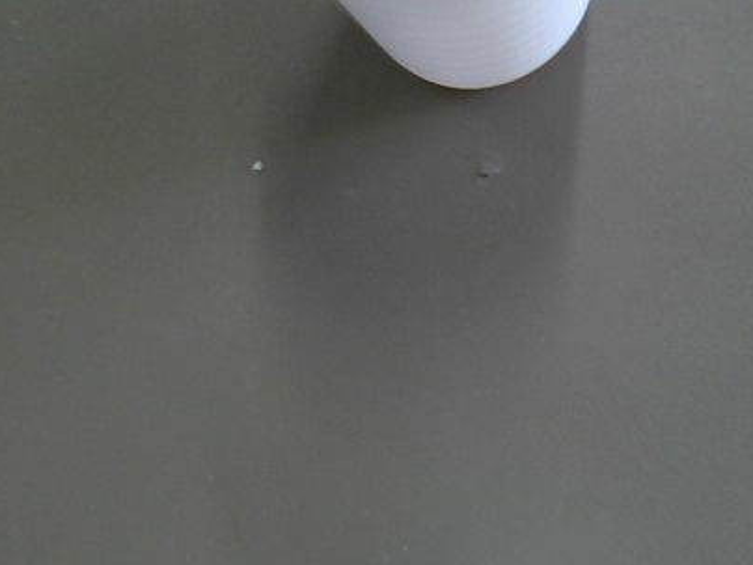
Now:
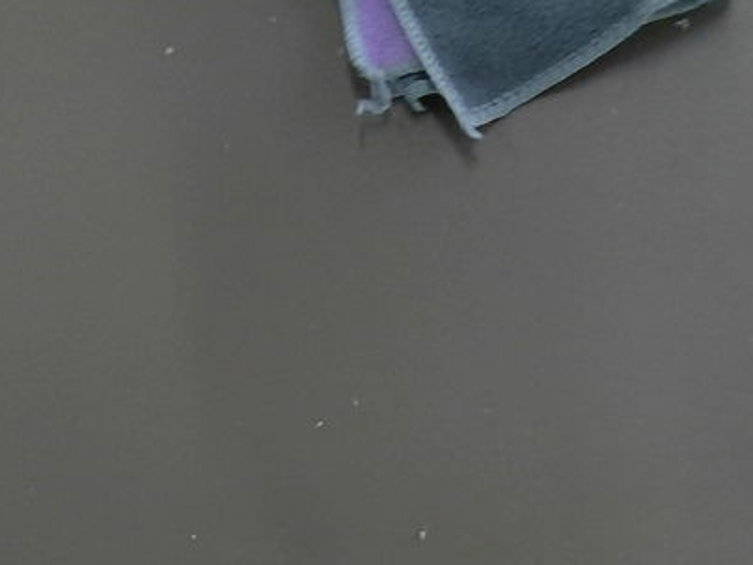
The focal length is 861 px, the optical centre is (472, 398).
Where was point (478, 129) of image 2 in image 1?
out of view
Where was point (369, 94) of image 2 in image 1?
out of view
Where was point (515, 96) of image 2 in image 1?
out of view
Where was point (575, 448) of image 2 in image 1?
out of view
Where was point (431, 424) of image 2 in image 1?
out of view
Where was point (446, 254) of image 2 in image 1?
out of view
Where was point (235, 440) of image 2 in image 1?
out of view
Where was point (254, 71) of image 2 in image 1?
out of view
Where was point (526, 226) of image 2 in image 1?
out of view
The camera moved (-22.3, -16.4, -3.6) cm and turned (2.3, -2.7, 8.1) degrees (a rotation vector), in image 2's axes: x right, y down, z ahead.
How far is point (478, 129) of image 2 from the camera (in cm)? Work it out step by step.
Match in image 1: out of view, so can't triangulate
Estimated depth ~ 30.1 cm
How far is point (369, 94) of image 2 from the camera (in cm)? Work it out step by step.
Match in image 1: out of view, so can't triangulate
Estimated depth ~ 30.8 cm
